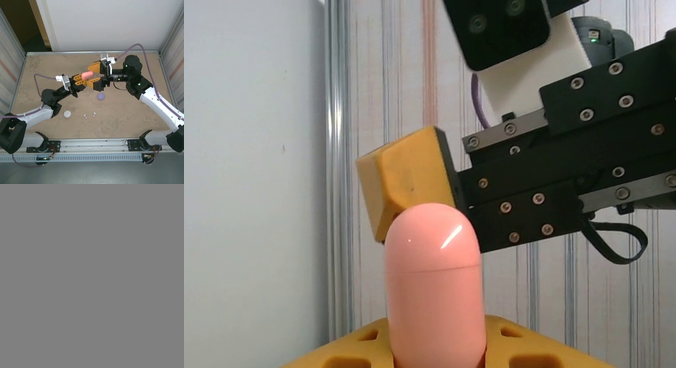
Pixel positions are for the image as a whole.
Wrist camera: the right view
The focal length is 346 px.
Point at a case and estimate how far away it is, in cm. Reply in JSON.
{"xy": [432, 300], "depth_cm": 6.9}
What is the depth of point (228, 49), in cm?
65.7
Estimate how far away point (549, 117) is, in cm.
15.6
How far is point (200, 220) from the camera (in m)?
0.61
